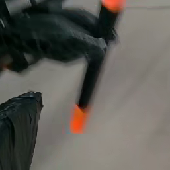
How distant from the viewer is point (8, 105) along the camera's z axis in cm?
8.5

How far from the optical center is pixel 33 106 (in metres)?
0.10

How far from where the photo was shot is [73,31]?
139mm

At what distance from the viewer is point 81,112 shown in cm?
17.2

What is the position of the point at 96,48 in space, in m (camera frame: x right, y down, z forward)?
(0.006, -0.019, 0.135)

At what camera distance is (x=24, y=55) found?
173 millimetres

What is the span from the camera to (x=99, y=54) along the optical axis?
0.14m

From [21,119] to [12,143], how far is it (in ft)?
0.04

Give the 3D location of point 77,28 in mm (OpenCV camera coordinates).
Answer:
(-4, -31, 142)

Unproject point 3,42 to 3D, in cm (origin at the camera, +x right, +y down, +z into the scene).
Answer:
(-5.2, -2.7, 17.1)

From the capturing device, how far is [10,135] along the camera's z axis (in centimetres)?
7.2

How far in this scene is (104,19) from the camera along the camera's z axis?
0.430ft

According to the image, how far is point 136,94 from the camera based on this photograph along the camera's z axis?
266 millimetres

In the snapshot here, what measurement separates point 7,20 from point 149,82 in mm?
157
